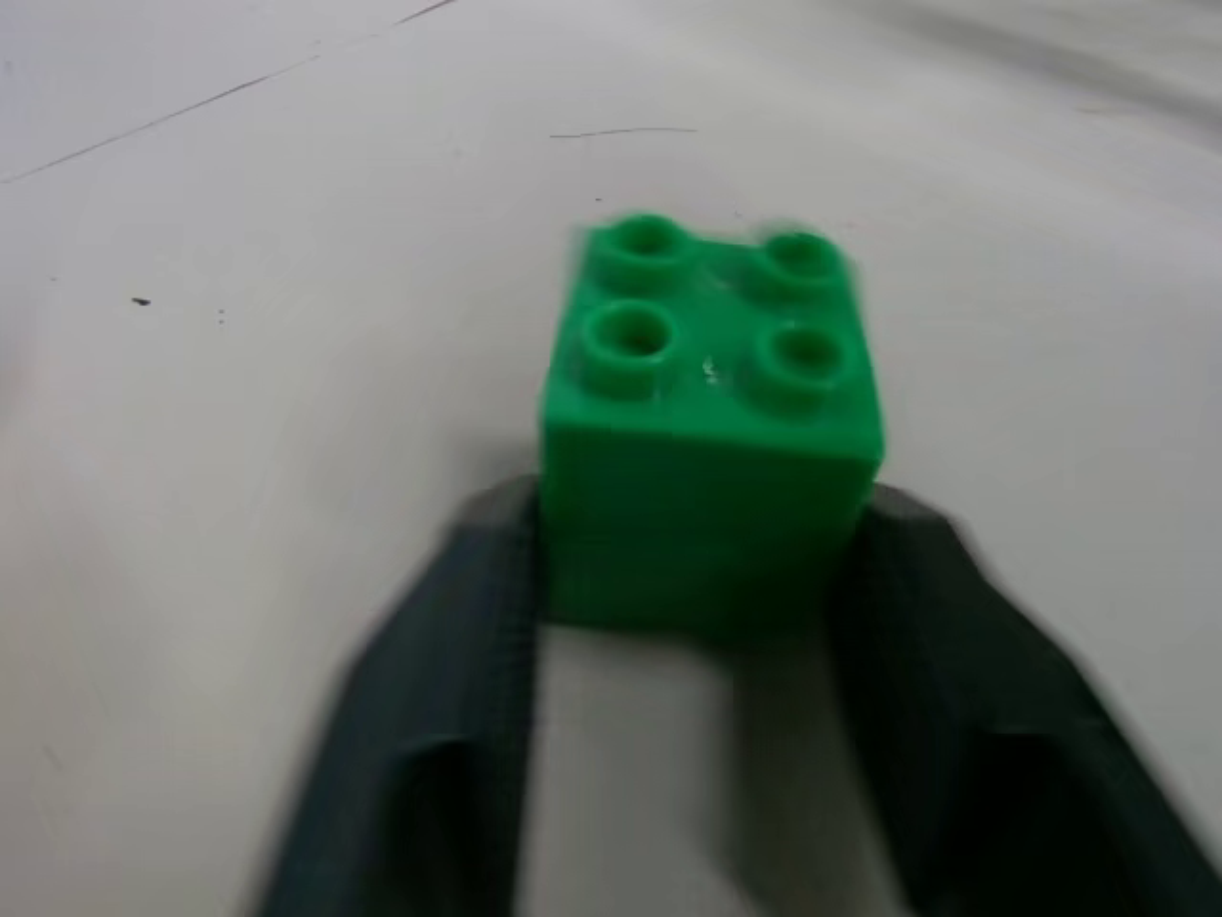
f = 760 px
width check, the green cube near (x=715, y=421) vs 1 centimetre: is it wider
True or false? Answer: true
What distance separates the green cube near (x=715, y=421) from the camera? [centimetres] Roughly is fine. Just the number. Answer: 7
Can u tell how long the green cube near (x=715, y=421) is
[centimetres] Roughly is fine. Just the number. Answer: 5
